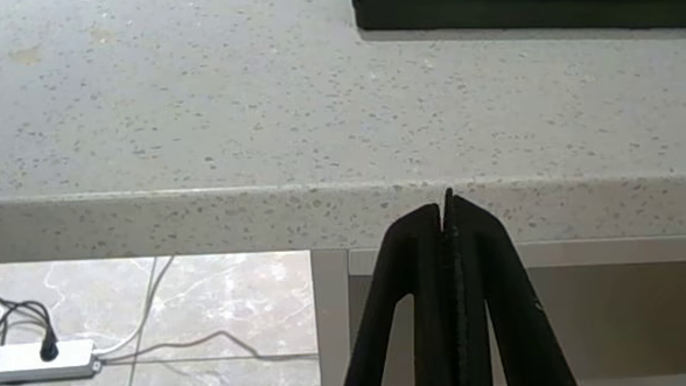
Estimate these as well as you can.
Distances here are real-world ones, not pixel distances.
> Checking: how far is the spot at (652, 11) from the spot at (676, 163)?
132 mm
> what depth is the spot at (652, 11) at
440 mm
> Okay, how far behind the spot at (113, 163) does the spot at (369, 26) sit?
95 mm
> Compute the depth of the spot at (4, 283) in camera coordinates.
1432 mm
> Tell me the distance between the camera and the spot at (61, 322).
1355 mm
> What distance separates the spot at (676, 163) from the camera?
349 mm
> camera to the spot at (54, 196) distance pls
342 mm
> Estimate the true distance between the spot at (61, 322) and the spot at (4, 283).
164 mm
